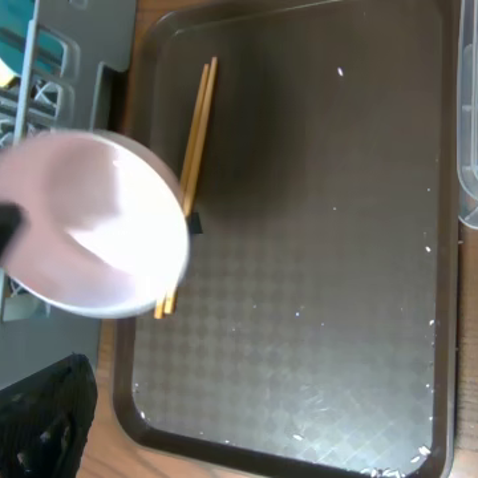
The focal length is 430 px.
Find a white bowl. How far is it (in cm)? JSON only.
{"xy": [97, 247], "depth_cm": 28.9}
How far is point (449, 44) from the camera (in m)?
0.326
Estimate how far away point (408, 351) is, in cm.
31.6
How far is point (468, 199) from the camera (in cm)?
30.8
